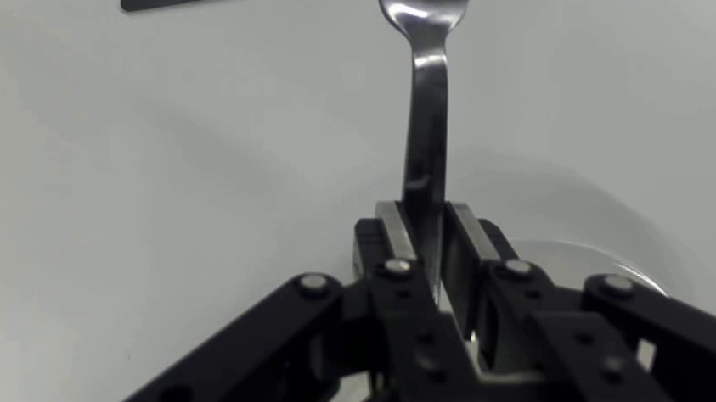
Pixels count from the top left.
When point column 589, row 192 and point column 47, row 401 are compared by distance to the camera, the closer is point column 47, row 401.
Seen from the camera, point column 594, row 393 lies at a depth of 3 inches.
Going straight from point column 355, row 28 to point column 47, row 401 covers 9 inches.
From the lens, point column 436, row 102 is about 7 inches away.
Looking at point column 492, row 300 and point column 355, row 28, what sits nearer the lens is point column 492, row 300.
Going straight from point column 492, row 300 to point column 589, row 192 covers 8 inches.
Point column 59, row 164 is at a depth of 9 inches.
Measured in 3D, the distance from point column 59, row 164 to point column 436, row 102 is 7 inches.
